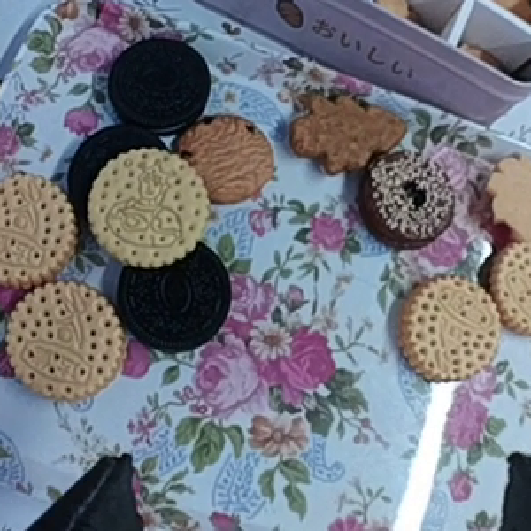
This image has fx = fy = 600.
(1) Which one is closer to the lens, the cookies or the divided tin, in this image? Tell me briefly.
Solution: Looks like the cookies.
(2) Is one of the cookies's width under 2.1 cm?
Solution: No
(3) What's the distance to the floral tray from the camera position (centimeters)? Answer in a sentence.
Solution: That's 23 cm.
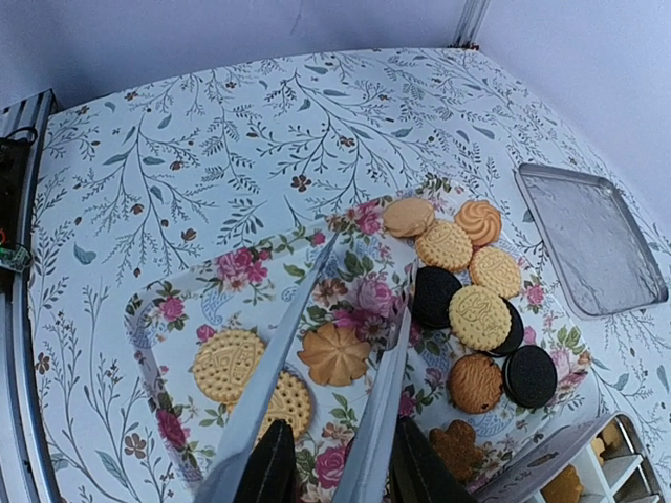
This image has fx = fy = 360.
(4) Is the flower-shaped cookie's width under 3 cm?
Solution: No
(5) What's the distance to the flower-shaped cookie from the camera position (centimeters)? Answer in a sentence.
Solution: That's 21 cm.
